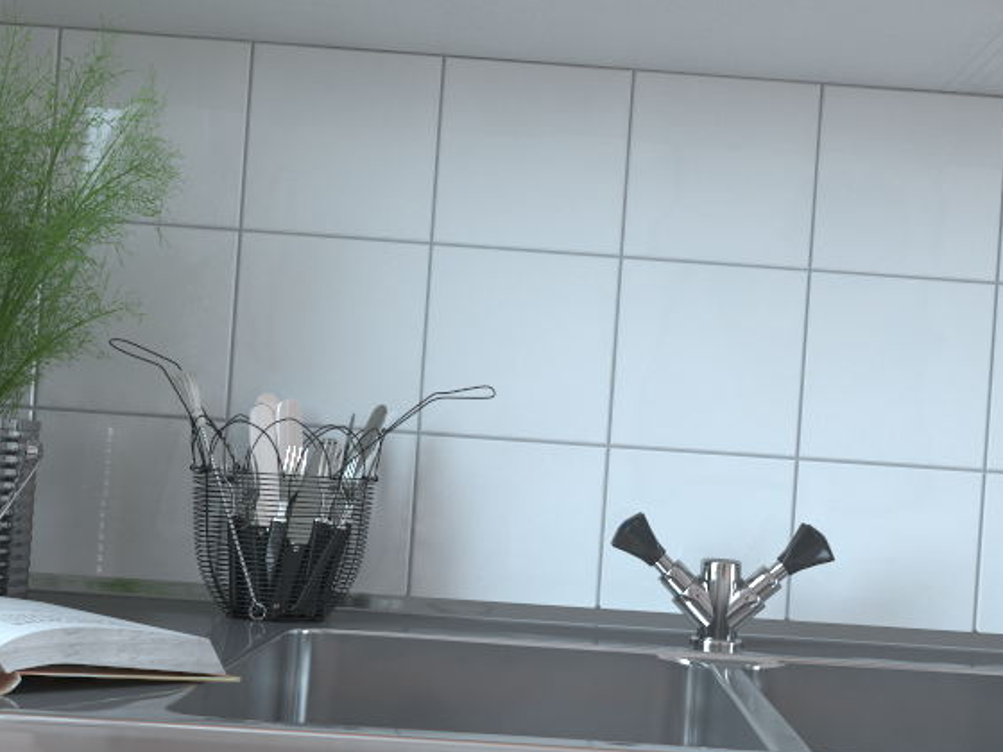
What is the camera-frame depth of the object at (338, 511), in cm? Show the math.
Edge pixels: (350, 419), (313, 619)
Real size across the view ≈ 18.8 cm
Size in pixels = √((350 − 313)² + (619 − 419)²) = 203 px
Focal length ≈ 1590 px
Distance = focal length × real size ÷ size in pixels = 1590 × 18.8 ÷ 203 = 147.3 cm
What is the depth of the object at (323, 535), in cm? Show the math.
Edge pixels: (336, 473), (308, 617)
Real size across the view ≈ 13.5 cm
Size in pixels = √((336 − 308)² + (617 − 473)²) = 147 px
Distance = focal length × real size ÷ size in pixels = 1590 × 13.5 ÷ 147 = 146.0 cm
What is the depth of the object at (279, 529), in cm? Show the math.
Edge pixels: (301, 447), (272, 612)
Real size across the view ≈ 15.5 cm
Size in pixels = √((301 − 272)² + (612 − 447)²) = 168 px
Distance = focal length × real size ÷ size in pixels = 1590 × 15.5 ÷ 168 = 146.7 cm
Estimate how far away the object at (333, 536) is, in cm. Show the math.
Edge pixels: (337, 471), (301, 620)
Real size across the view ≈ 13.9 cm
Size in pixels = √((337 − 301)² + (620 − 471)²) = 153 px
Distance = focal length × real size ÷ size in pixels = 1590 × 13.9 ÷ 153 = 144.5 cm
